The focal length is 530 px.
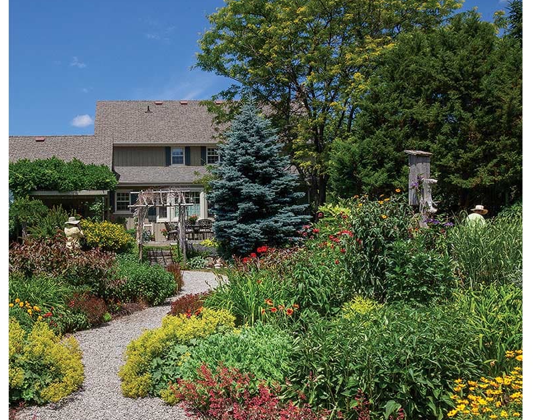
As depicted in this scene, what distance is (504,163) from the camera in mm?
13825

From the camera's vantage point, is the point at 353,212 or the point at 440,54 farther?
the point at 440,54

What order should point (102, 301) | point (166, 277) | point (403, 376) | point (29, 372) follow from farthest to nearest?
point (166, 277) → point (102, 301) → point (29, 372) → point (403, 376)

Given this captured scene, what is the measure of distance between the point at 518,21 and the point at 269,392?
16755mm

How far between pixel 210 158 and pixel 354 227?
21.8m

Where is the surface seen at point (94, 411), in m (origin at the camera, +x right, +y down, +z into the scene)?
(-1.75, 1.90, 4.87)

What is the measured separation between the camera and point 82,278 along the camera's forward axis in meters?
8.83

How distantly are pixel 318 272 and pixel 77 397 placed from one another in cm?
294

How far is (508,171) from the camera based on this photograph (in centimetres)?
1377

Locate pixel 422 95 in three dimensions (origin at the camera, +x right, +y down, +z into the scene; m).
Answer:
(3.92, -3.14, 14.79)

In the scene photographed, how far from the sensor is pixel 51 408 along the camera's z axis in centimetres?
493

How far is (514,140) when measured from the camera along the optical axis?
13.7 metres

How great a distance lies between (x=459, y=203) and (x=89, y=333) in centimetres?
1088

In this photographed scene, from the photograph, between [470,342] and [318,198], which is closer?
[470,342]

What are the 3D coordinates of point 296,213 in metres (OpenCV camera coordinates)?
(0.55, 0.10, 17.42)

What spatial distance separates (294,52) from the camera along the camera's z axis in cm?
1885

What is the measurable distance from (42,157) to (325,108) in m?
13.8

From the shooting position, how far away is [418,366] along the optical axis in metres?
4.04

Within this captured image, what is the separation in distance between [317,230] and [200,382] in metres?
4.60

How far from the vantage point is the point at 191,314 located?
6996 millimetres

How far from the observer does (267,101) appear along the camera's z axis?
1988 cm

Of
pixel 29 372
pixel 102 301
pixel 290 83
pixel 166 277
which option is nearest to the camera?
pixel 29 372

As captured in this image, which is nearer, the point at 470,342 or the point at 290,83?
the point at 470,342
